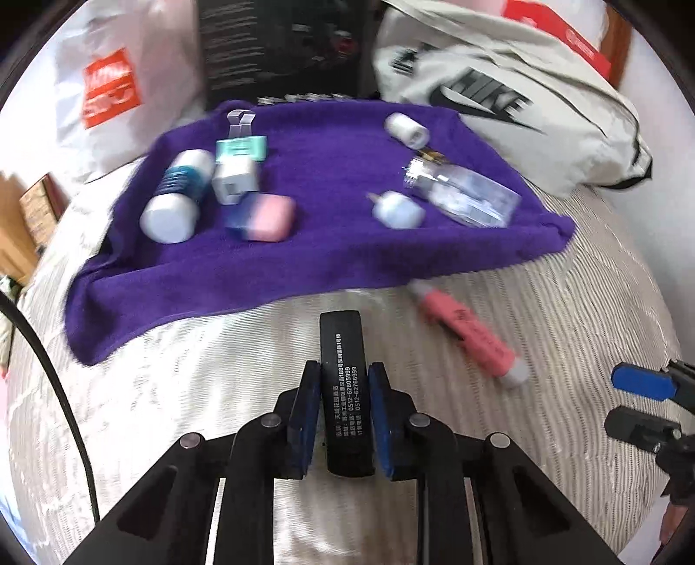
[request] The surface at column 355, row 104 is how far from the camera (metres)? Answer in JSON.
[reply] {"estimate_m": 0.227}
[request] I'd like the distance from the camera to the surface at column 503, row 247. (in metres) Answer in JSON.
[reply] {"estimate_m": 0.145}
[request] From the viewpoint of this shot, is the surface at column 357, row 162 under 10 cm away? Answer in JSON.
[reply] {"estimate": false}
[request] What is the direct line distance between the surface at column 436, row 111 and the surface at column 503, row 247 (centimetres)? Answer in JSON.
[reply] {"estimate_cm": 20.4}
